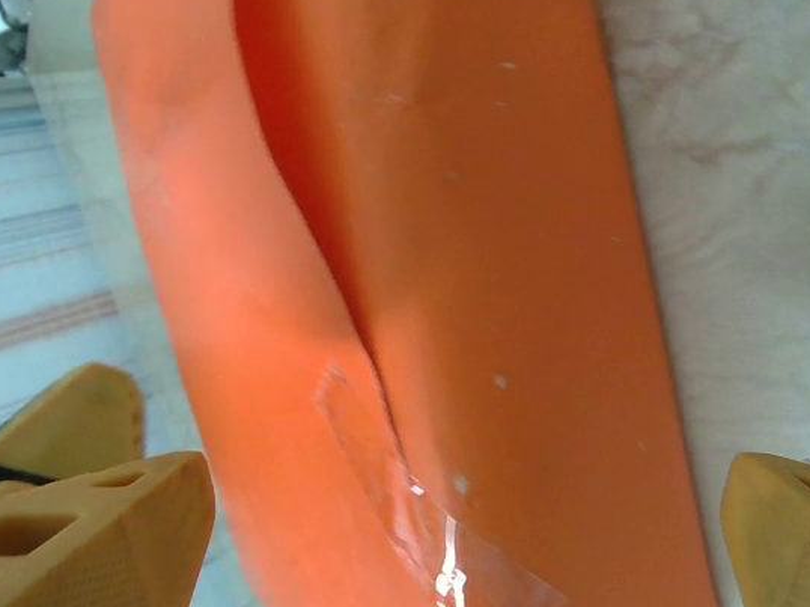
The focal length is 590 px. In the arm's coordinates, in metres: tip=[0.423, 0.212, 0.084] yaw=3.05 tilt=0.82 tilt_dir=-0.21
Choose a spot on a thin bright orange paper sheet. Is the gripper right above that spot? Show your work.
Thin bright orange paper sheet: at (365, 110)
Spot straight below the gripper: (634, 369)
Gap right in the picture: about -0.031 m
Gap up in the picture: about 0.054 m
Picture right, in the arm's axes = (cos(yaw), sin(yaw)) = (cos(3.05), sin(3.05)) = (-0.996, 0.091)
Picture up, in the arm's axes = (-sin(yaw), cos(yaw)) = (-0.091, -0.996)
Move = gap right * picture right + gap up * picture up = -0.031 * (-0.996, 0.091) + 0.054 * (-0.091, -0.996) = (0.026, -0.057) m
Target = tip + move = (0.423, 0.212) + (0.026, -0.057) = (0.449, 0.155) m
Distance to move = sqrt(0.026^2 + (-0.057)^2) = 0.063 m
Lined up (within 0.02 m)? 0.063 >= 0.02, so no
